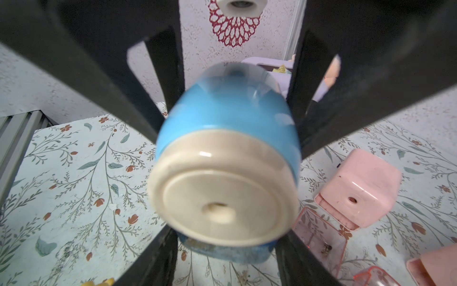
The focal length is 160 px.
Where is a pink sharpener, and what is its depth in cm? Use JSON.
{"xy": [357, 197], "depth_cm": 16.8}
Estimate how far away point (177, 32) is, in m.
0.074
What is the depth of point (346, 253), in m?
0.191
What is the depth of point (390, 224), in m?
0.218
